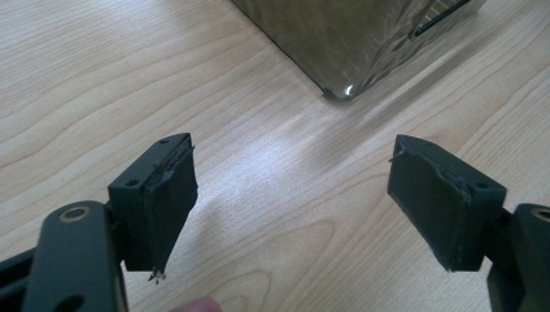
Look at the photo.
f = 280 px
How far do you reckon the surface at (442, 245) is from the surface at (341, 129), in m? Answer in a sentence. It's about 0.084 m.
Which is at less depth: the surface at (442, 245) or the surface at (344, 74)? Answer in a sentence. It's the surface at (442, 245).
What's the length of the vector from the surface at (500, 121) to the surface at (424, 226), in m? Tell me briefly. 0.122 m
Give me the range from the camera to the surface at (500, 121). (Unit: m) Tell me briefly. Close to 0.163 m.
For this image, determine the depth of the surface at (424, 226). (Unit: m) Answer in a sentence. The surface at (424, 226) sits about 0.087 m away.
Can you tell how far the surface at (369, 124) is from the camera, in m? Tell me briefly. 0.155 m from the camera.
what is distance of the surface at (341, 129) to the camera
(Unit: m) Tell me briefly. Roughly 0.152 m.
Find the depth of the surface at (262, 85). (Unit: m) Answer in a sentence. Its depth is about 0.159 m.
